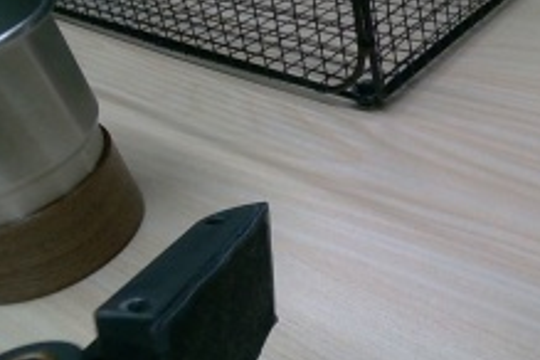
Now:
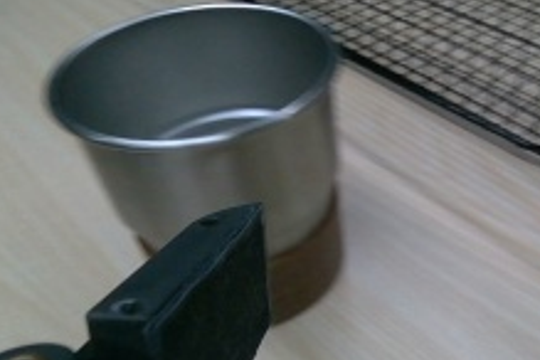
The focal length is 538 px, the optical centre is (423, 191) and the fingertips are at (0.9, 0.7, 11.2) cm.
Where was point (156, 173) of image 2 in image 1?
out of view
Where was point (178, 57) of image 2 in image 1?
out of view
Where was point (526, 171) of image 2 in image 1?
[329, 113]
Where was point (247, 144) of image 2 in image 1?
out of view
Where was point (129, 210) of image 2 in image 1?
out of view
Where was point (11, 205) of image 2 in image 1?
out of view
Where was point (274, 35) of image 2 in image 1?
[0, 5]
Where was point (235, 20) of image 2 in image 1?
out of view
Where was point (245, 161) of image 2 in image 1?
out of view
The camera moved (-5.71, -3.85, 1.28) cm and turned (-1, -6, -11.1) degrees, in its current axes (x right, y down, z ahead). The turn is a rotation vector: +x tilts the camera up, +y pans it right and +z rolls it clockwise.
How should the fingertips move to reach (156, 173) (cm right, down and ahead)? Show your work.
In image 1: out of view, so can't triangulate
Depth ≈ 13.0 cm
Right of the camera = (x − centre x) × depth ÷ focal length = (156 − 423) × 13.0 ÷ 538 = -6.5 cm
Down from the camera = (y − centre y) × depth ÷ focal length = (173 − 191) × 13.0 ÷ 538 = -0.4 cm
From the fingertips = (right, down, depth) − fingertips = (-6.5, -0.4, 13.0) − (0.9, 0.7, 11.2) = (-7.4, -1.1, 1.8) cm
Between the fingers? no
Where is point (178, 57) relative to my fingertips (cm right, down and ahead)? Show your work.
In image 1: out of view, so can't triangulate
Depth ≈ 18.4 cm
Right of the camera = (x − centre x) × depth ÷ focal length = (178 − 423) × 18.4 ÷ 538 = -8.4 cm
Down from the camera = (y − centre y) × depth ÷ focal length = (57 − 191) × 18.4 ÷ 538 = -4.6 cm
From the fingertips = (right, down, depth) − fingertips = (-8.4, -4.6, 18.4) − (0.9, 0.7, 11.2) = (-9.3, -5.3, 7.2) cm
Between the fingers? no
